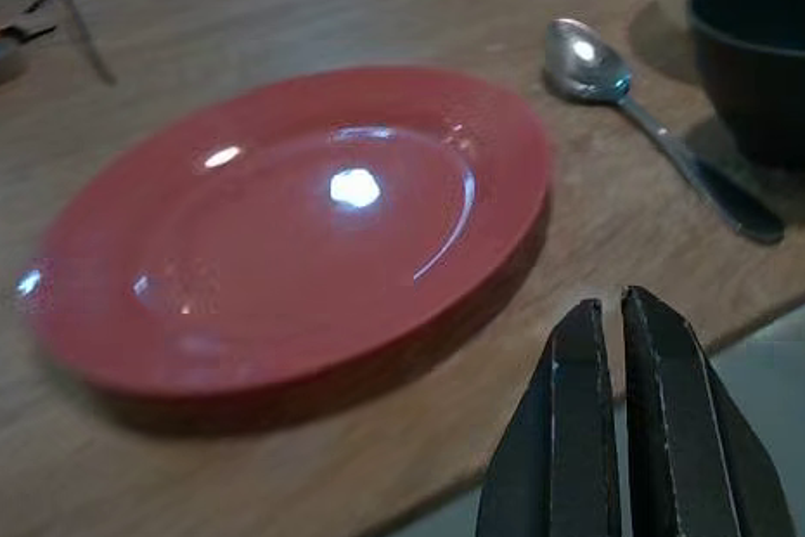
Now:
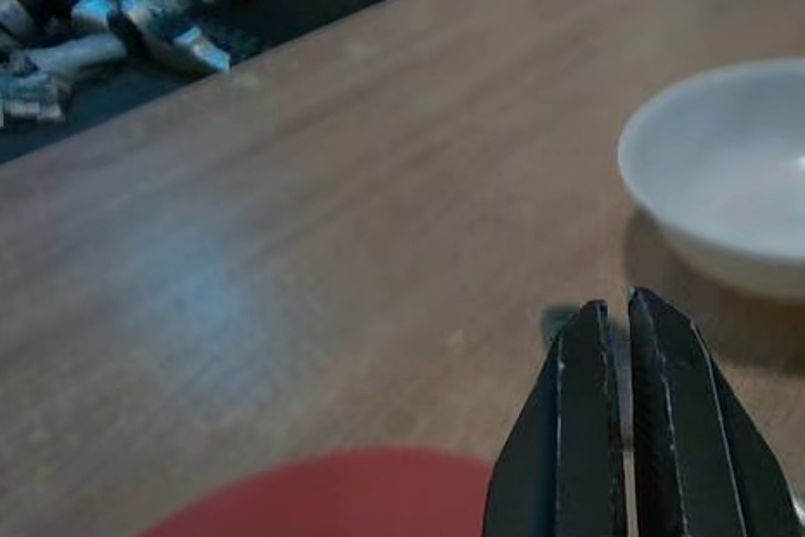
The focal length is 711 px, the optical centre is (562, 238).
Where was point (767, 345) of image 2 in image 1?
[704, 70]
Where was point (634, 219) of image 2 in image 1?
[650, 5]
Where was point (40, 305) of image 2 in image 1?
[246, 5]
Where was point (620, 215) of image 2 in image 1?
[642, 2]
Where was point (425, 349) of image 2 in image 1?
[475, 48]
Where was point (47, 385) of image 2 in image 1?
[242, 39]
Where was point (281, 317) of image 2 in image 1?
[390, 25]
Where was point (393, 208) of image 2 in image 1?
out of view
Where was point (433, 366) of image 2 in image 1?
[476, 55]
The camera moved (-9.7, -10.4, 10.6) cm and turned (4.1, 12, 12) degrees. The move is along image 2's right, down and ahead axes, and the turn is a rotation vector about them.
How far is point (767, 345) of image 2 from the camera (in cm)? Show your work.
In image 1: (704, 70)
Lens distortion: small
Without the rotation = (704, 70) rotated by (-4.1, -12, -12) degrees = (522, 115)
Disparity in x = 522 − 767 = -245 px
Pixels from centre = 522 − 562 = -40 px
Depth = (focal length × move right − pixels from centre × move ahead) / disparity = (711 × (-9.7) − (-40) × 10.6) / (-245) = (-6896.7 − (-424)) / (-245) = -6472.7 / (-245) = 26.4 cm
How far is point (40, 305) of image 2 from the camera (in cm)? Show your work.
In image 1: (246, 5)
Lens distortion: small
Without the rotation = (246, 5) rotated by (-4.1, -12, -12) degrees = (12, 128)
Disparity in y = 128 − 305 = -177 px
Pixels from centre = 128 − 238 = -110 px
Depth = (focal length × move down − pixels from centre × move ahead) / disparity = (711 × (-10.4) − (-110) × 10.6) / (-177) = (-7394.4 − (-1166)) / (-177) = -6228.4 / (-177) = 35.2 cm
